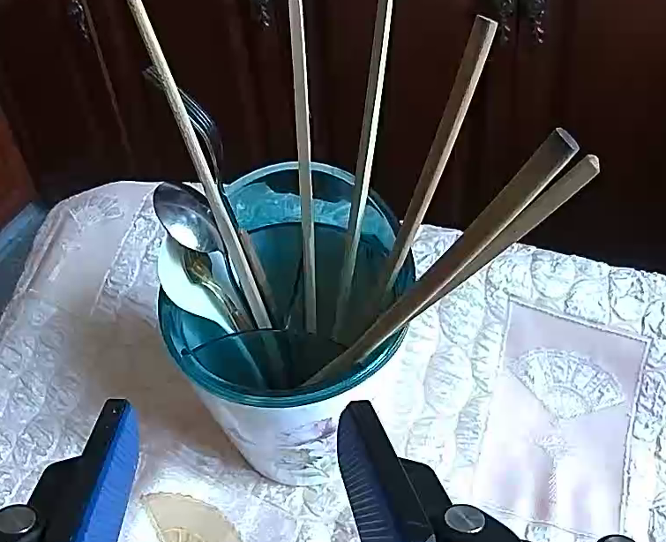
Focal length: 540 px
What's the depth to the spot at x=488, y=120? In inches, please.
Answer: 34.1 inches
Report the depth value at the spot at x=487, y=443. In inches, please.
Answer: 12.2 inches
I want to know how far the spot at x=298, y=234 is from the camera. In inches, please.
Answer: 11.4 inches
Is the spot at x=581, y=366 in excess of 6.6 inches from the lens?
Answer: Yes
